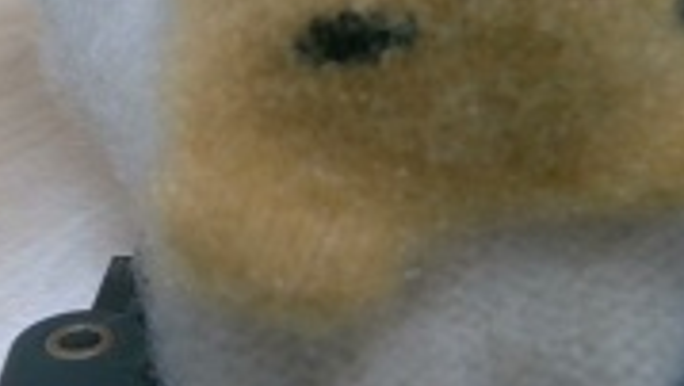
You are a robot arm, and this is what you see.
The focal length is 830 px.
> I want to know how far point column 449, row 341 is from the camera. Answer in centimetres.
Approx. 6.2 centimetres.
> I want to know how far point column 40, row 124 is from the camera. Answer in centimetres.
Approx. 17.5 centimetres.
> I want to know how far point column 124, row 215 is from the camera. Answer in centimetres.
Approx. 17.1 centimetres.
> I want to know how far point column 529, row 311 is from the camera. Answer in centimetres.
Approx. 6.3 centimetres.
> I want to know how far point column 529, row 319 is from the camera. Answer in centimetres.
Approx. 6.3 centimetres.
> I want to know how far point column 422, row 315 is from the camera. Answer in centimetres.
Approx. 6.2 centimetres.
